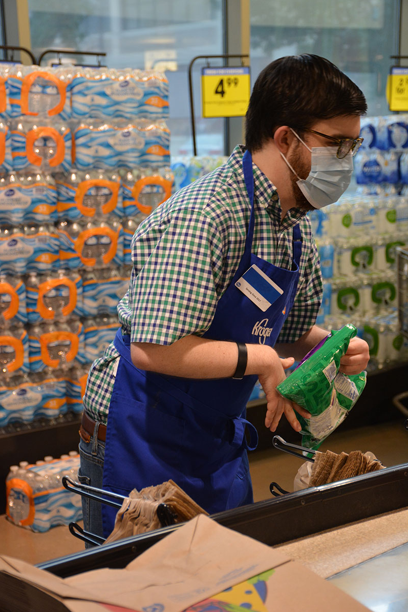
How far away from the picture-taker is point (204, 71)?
4.30m

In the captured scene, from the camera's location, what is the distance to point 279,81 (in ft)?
4.84

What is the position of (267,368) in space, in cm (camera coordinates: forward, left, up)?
(144, -14, -13)

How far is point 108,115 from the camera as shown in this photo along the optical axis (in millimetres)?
3458

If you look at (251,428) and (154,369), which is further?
(251,428)

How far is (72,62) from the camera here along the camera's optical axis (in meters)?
4.50

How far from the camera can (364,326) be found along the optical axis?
454 cm

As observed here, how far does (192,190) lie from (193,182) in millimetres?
79

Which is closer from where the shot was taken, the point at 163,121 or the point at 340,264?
the point at 163,121

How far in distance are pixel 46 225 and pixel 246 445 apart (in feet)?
6.85

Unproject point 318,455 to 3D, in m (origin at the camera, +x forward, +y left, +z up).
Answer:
(1.36, -0.23, -0.30)

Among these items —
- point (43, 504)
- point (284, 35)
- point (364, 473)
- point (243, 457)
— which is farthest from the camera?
point (284, 35)

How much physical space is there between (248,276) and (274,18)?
14.8ft

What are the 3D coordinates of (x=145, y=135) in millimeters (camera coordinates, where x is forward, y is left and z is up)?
(3562, 312, 904)

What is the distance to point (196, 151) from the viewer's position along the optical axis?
4.48 meters

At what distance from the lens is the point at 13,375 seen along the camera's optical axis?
138 inches

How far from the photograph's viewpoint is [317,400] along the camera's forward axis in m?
1.40

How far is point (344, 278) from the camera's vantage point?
4445 mm

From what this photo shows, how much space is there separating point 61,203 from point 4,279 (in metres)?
0.49

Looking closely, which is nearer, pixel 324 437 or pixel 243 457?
pixel 324 437

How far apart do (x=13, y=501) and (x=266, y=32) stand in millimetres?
4011

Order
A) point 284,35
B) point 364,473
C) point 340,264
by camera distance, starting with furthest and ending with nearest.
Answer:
point 284,35 → point 340,264 → point 364,473

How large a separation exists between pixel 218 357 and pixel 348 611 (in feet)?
2.08
